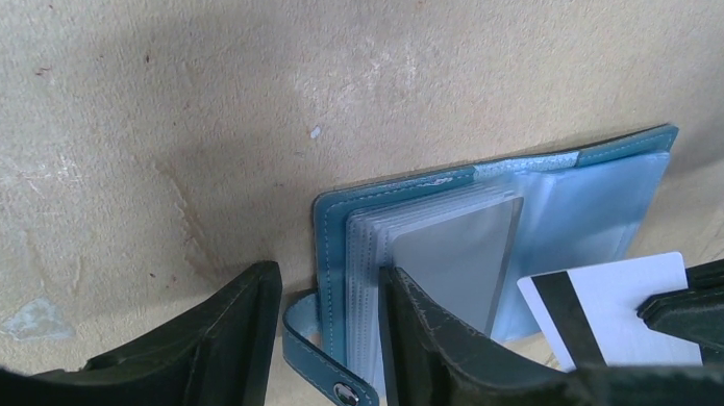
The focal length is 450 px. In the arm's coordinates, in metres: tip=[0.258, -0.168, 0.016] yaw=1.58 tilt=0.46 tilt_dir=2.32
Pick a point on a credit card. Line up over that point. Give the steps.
Credit card: at (612, 306)
Going straight down, the gripper lands at: (323, 263)
Gap right in the picture ≈ 0.106 m
Gap up in the picture ≈ -0.026 m
Picture right, in the arm's axes = (cos(yaw), sin(yaw)) = (cos(1.58), sin(1.58)) = (-0.009, 1.000)
Picture up, in the arm's axes = (-sin(yaw), cos(yaw)) = (-1.000, -0.009)
Move = gap right × picture right + gap up × picture up = 0.106 × (-0.009, 1.000) + (-0.026) × (-1.000, -0.009) = (0.025, 0.106) m
Goal = tip + move = (0.258, -0.168) + (0.025, 0.106) = (0.283, -0.062) m
Length of the move = √(0.025² + 0.106²) = 0.109 m
Lined up already (within 0.02 m)? 0.109 ≥ 0.02, so no
